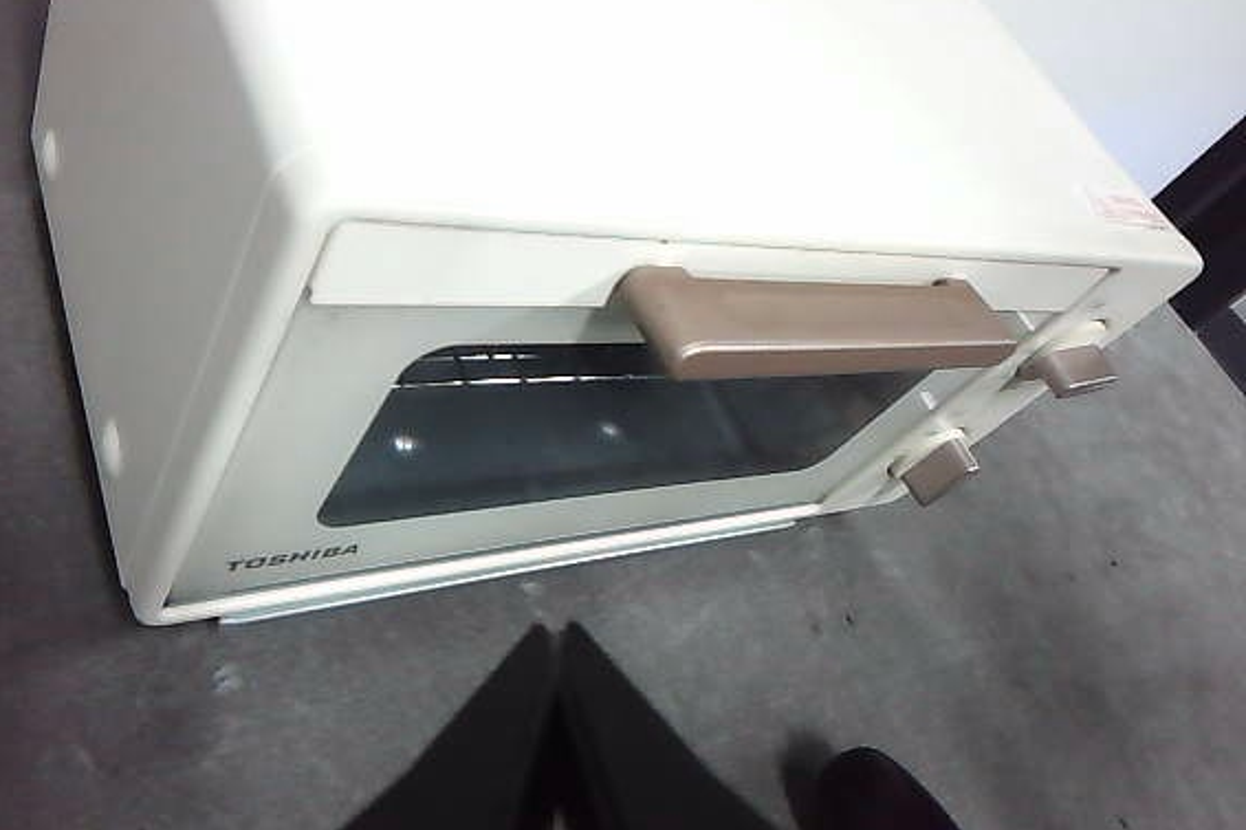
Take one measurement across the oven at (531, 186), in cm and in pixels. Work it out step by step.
True size: about 38.8 cm
Endpoints: (57, 270), (1058, 94)
Apparent size = sqrt((1058 - 57)^2 + (270 - 94)^2) = 1016 px
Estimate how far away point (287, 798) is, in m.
0.31
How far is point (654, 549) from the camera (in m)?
0.45
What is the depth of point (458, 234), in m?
0.20
